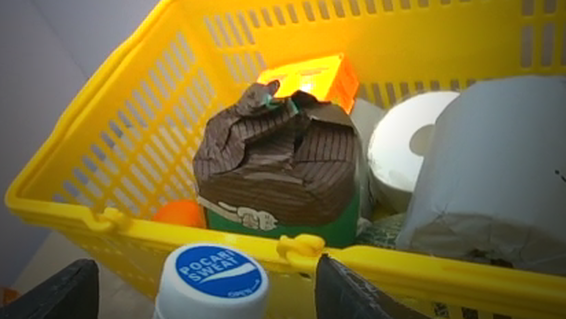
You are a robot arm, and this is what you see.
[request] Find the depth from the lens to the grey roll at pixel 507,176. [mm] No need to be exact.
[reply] 298 millimetres
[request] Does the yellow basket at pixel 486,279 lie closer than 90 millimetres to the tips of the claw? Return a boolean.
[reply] false
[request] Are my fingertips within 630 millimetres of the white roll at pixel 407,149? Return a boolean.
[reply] true
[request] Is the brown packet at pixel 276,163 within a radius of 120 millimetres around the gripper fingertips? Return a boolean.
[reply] false
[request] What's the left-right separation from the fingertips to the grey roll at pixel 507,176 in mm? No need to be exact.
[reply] right by 168 millimetres
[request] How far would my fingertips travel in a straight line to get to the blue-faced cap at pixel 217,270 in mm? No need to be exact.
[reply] 5 millimetres
